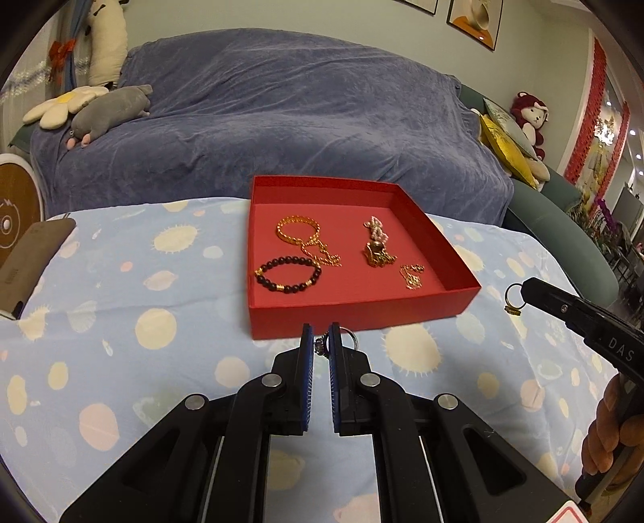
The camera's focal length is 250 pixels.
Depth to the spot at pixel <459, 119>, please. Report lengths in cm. Somewhere near 113.5 centimetres.
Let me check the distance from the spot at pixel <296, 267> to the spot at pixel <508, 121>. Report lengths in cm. 181.0 centimetres
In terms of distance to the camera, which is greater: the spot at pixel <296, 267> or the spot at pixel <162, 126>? The spot at pixel <162, 126>, I'd say.
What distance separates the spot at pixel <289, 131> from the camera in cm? It's roughly 73.1 centimetres from the lens.
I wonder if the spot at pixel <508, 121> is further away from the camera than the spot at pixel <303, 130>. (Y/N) Y
